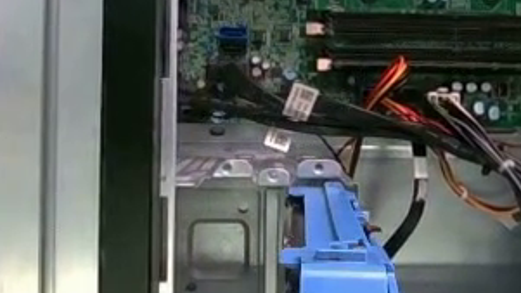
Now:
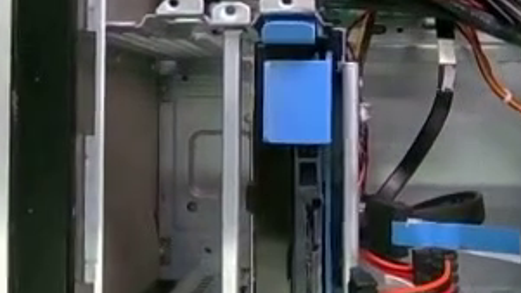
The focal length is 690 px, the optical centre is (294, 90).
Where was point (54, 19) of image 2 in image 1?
[135, 189]
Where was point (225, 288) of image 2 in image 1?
out of view
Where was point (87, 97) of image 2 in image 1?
[160, 250]
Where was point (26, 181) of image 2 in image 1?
out of view
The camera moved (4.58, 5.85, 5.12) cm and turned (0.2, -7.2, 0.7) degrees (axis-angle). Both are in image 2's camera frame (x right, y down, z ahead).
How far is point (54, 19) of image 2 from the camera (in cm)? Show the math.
Same point in image 1: (135, 189)
Lens distortion: small
Without the rotation = (135, 189) rotated by (-0.2, 7.2, -0.7) degrees = (225, 191)
Disparity in y = 191 - 19 = 172 px
Pixels from centre = 191 - 90 = 101 px
Depth = (focal length * move down - pixels from centre * move ahead) / disparity = (690 * 5.85 - 101 * 5.12) / 172 = (4036.5 - 517.12) / 172 = 3519.38 / 172 = 20.5 cm
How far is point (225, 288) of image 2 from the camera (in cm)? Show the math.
Same point in image 1: out of view, so can't triangulate
Depth: about 21.7 cm
